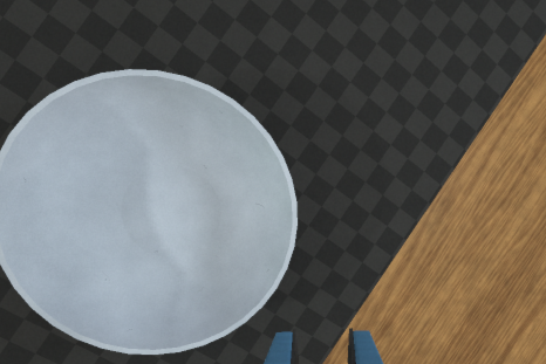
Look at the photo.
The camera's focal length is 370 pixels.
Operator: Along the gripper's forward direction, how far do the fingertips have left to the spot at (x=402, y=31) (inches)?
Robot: ~8.6 in
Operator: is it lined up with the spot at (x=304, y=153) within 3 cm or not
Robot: yes
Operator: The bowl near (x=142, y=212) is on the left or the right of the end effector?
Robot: left
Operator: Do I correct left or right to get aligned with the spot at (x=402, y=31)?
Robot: right
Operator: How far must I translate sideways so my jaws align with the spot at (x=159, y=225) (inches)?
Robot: left: 4.2 in
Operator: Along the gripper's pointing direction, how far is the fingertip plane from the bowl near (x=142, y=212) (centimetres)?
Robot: ~12.5 cm
